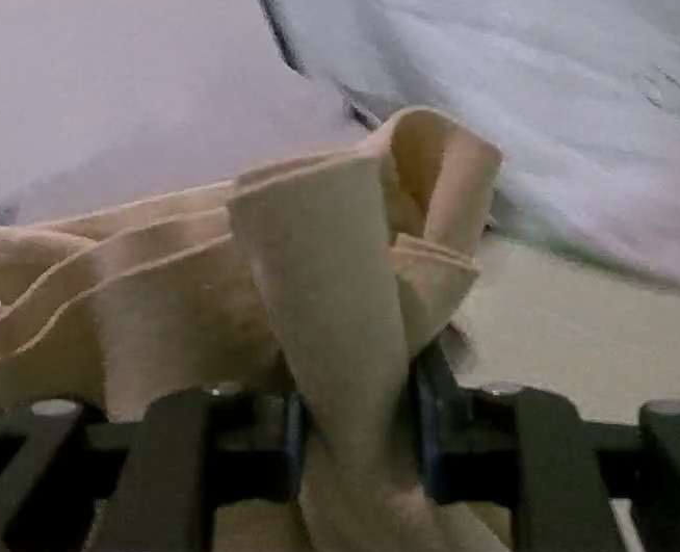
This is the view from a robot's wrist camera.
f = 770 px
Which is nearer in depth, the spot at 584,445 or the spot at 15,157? The spot at 584,445 is nearer the lens.
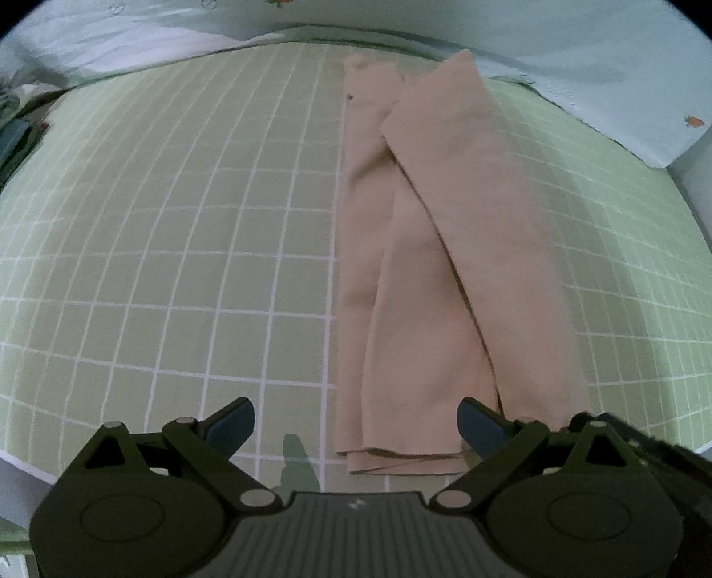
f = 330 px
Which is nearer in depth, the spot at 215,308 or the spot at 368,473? The spot at 368,473 is nearer the lens.
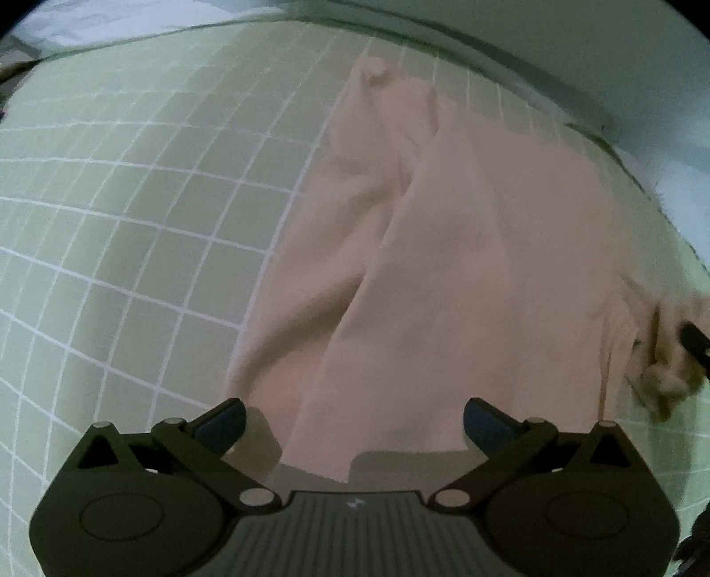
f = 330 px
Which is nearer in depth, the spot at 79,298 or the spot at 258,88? The spot at 79,298 is nearer the lens.
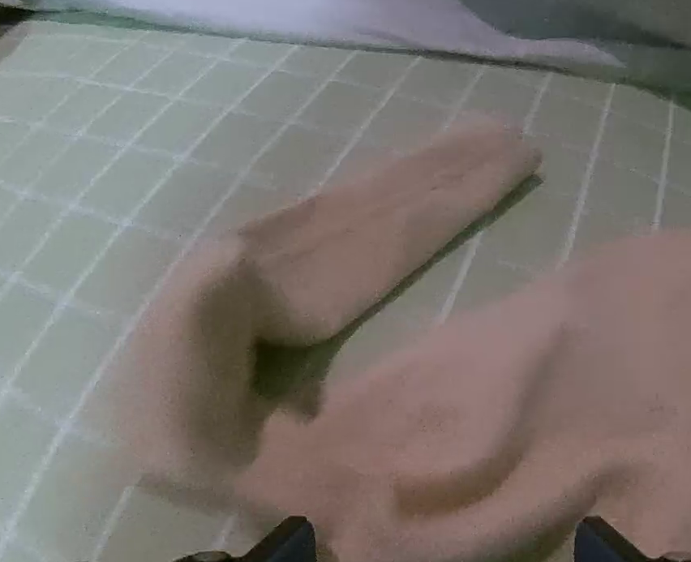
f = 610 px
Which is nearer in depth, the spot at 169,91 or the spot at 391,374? The spot at 391,374 is nearer the lens.
